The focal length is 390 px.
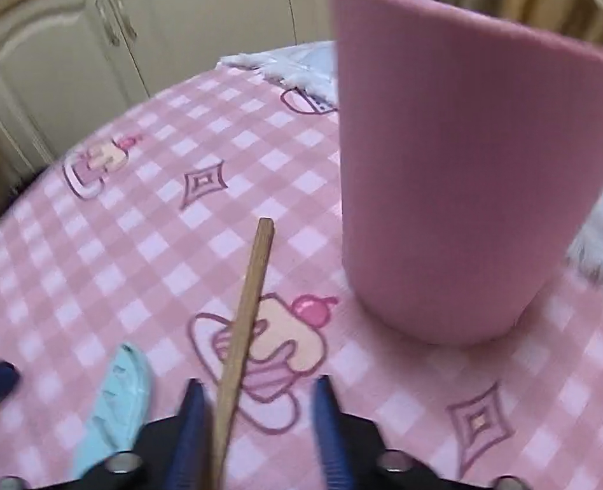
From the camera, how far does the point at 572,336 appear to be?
125 millimetres

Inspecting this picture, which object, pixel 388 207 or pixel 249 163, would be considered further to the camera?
pixel 249 163

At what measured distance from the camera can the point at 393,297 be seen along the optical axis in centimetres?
12.3

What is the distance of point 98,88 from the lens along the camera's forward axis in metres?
0.90

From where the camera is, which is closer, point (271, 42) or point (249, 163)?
point (249, 163)

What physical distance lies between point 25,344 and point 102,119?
1.03 m

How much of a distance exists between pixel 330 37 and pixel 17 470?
113.8cm

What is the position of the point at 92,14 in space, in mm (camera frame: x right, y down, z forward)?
(-481, -581, 738)

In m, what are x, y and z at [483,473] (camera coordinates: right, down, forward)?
(0.061, 0.071, 0.101)

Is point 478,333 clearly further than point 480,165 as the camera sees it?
Yes

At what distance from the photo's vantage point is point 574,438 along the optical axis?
10.2cm

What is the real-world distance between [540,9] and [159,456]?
153 mm

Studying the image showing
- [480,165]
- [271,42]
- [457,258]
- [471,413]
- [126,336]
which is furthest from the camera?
[271,42]

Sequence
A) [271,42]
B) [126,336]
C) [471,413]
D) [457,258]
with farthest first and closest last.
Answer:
[271,42] → [126,336] → [471,413] → [457,258]

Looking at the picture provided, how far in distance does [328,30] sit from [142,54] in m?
0.50

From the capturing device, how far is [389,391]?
122mm

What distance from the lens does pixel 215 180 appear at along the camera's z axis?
18.8 centimetres

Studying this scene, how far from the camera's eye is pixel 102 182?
20.0cm

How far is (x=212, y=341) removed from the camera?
0.453 feet

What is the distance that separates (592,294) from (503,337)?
0.05 metres

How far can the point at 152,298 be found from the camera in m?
0.15

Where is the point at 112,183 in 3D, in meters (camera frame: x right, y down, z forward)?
(-0.102, -0.036, 0.198)

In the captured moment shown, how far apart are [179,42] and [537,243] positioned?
102.1 centimetres
